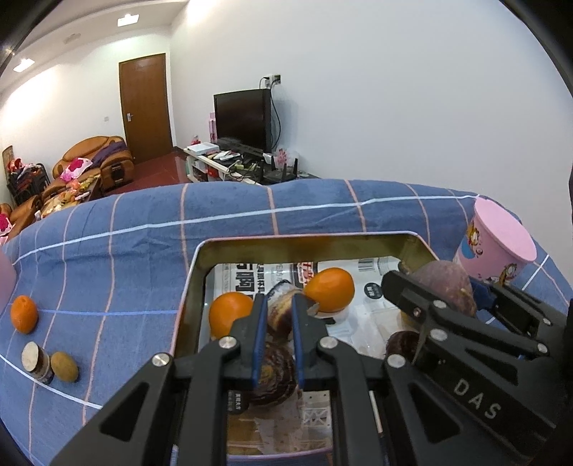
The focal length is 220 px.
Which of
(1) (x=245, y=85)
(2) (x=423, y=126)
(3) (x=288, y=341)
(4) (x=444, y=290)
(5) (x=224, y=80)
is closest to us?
(4) (x=444, y=290)

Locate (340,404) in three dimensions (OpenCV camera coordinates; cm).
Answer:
(1.8, 4.7, 5.1)

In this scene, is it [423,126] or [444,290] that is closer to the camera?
[444,290]

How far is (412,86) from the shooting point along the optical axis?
2.054 ft

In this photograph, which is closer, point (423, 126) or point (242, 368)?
point (242, 368)

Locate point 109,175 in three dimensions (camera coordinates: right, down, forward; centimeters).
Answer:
(-226.0, -92.2, 214.0)

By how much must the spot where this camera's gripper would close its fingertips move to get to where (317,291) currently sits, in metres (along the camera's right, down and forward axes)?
(0.027, -0.001, 0.026)

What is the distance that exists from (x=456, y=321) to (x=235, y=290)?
0.161 metres

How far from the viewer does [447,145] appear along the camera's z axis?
634mm

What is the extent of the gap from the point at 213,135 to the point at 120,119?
242.1 centimetres

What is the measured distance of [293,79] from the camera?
1.088m

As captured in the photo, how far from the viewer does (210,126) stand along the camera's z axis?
1.907 m

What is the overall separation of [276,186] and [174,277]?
13.5 cm

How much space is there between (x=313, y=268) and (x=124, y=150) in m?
3.414

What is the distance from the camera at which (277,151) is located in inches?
54.39

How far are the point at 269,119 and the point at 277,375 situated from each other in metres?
1.420

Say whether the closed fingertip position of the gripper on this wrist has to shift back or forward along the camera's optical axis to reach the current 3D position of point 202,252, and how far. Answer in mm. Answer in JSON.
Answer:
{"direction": "forward", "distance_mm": 33}

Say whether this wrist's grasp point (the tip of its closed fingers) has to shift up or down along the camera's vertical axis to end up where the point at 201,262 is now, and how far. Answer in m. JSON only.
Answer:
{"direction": "up", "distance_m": 0.021}

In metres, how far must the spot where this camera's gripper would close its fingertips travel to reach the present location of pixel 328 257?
0.083

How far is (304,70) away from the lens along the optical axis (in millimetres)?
999

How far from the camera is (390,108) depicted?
2.504 feet

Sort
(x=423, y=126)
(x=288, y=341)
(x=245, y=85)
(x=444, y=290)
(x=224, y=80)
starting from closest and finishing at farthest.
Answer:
(x=444, y=290) < (x=288, y=341) < (x=423, y=126) < (x=245, y=85) < (x=224, y=80)

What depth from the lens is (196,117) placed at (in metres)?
2.383

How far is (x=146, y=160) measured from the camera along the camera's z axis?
329.9cm

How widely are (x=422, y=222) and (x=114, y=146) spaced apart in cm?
357.7

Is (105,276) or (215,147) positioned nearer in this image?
(105,276)

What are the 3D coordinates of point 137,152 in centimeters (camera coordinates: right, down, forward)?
(-256.7, -167.9, 309.2)
